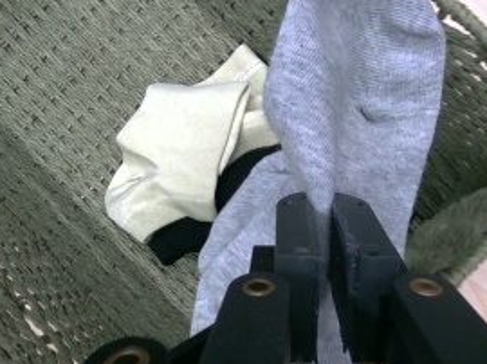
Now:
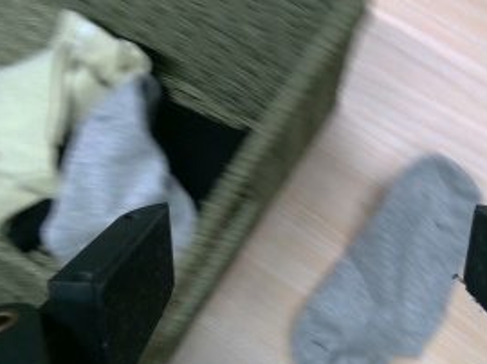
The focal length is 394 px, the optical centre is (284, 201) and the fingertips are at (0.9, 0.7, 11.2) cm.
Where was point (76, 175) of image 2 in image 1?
[242, 213]
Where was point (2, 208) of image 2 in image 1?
[152, 219]
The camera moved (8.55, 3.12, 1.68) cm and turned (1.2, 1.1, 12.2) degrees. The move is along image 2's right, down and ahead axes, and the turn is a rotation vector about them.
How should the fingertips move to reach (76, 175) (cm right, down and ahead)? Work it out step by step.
Same point in image 1: (242, 213)
Lens distortion: small
Corrected for the turn = (242, 213) rotated by (-1.2, -1.1, -12.2) degrees = (239, 231)
Shift in x = 239 - 76 = 163 px
Pixels from centre = 239 - 284 = -45 px
Depth = (focal length × move right - pixels from centre × move ahead) / shift = (394 × 8.55 - (-45) × 1.68) / 163 = (3368.7 - (-75.6)) / 163 = 3444.3 / 163 = 21.1 cm
Right of the camera = (x - centre x) × depth / focal length = (76 - 284) × 21.1 / 394 = -11.1 cm
Down from the camera = (y - centre y) × depth / focal length = (175 - 201) × 21.1 / 394 = -1.4 cm
From the fingertips = (right, down, depth) - fingertips = (-11.1, -1.4, 21.1) - (0.9, 0.7, 11.2) = (-12.0, -2.1, 9.9) cm
Is that point where the fingertips would close? no
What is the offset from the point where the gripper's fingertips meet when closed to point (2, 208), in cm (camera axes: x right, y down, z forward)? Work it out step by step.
Same point in image 1: (152, 219)
Lens distortion: small
Corrected for the turn = (152, 219) rotated by (-1.2, -1.1, -12.2) degrees = (151, 256)
Shift in x = 151 - 2 = 149 px
Pixels from centre = 151 - 284 = -133 px
Depth = (focal length × move right - pixels from centre × move ahead) / shift = (394 × 8.55 - (-133) × 1.68) / 149 = (3368.7 - (-223.44)) / 149 = 3592.14 / 149 = 24.1 cm
Right of the camera ≈ -17.4 cm
Down from the camera ≈ 0.4 cm
From the fingertips = (right, down, depth) - fingertips = (-17.4, 0.4, 24.1) - (0.9, 0.7, 11.2) = (-18.3, -0.3, 12.9) cm
Is that point where the fingertips would close? no
